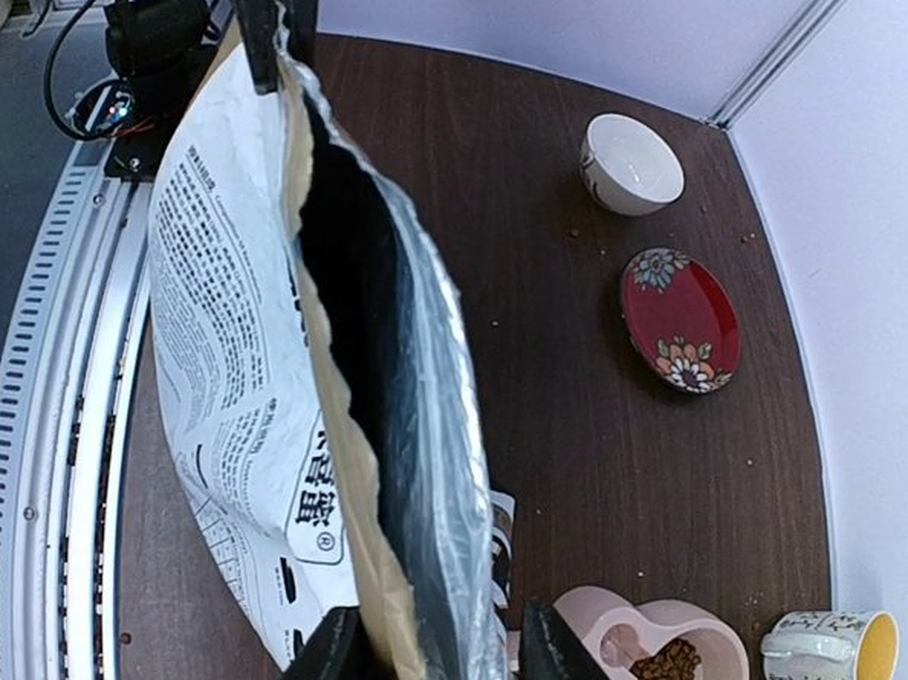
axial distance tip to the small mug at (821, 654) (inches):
4.4
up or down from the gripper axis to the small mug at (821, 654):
down
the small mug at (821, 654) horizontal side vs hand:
right
